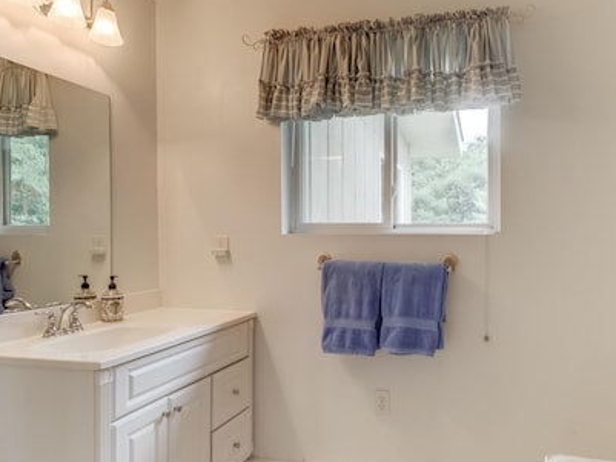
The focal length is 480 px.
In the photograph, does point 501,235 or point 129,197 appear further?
point 129,197

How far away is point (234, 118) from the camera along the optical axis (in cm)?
254

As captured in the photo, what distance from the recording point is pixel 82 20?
2.14 m

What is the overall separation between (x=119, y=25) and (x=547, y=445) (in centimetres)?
280

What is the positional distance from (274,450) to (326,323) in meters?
0.75

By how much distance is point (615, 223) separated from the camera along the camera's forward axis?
6.29ft

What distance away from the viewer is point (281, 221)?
2437 millimetres

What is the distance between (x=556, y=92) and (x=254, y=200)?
149cm

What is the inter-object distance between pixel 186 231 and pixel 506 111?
1.70m

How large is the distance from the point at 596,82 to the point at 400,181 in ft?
3.09

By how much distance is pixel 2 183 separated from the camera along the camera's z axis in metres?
1.93

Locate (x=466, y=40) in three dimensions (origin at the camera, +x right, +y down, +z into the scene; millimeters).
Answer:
(684, -816, 2043)

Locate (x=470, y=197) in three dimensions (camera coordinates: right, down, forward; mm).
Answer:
(771, -158, 2217)

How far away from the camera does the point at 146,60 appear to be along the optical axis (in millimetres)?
2633

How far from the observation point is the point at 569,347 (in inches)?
77.9

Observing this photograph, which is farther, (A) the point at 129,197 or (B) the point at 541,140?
(A) the point at 129,197

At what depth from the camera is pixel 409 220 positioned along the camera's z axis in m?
2.33

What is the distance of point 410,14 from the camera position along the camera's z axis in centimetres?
223

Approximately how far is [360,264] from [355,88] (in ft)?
2.63

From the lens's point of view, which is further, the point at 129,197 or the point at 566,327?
the point at 129,197

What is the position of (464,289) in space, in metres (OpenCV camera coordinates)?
(0.71, 0.26, 2.12)
